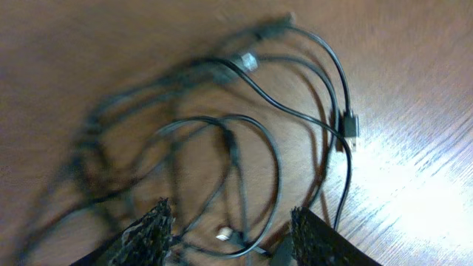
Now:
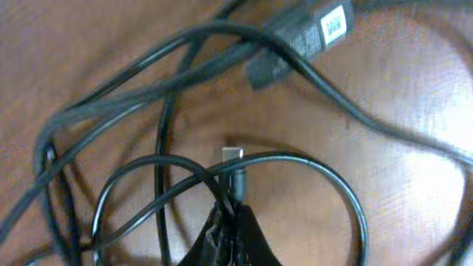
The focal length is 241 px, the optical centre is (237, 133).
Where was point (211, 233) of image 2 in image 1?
on the gripper
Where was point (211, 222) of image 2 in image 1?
on the gripper
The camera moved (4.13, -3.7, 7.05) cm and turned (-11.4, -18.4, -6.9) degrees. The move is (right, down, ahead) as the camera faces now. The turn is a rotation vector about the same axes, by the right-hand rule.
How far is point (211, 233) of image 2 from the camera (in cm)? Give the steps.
In image 1: it moves with the camera, so can't triangulate
Depth ≈ 7.0 cm
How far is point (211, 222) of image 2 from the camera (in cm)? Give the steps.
In image 1: it moves with the camera, so can't triangulate
Depth ≈ 7.9 cm
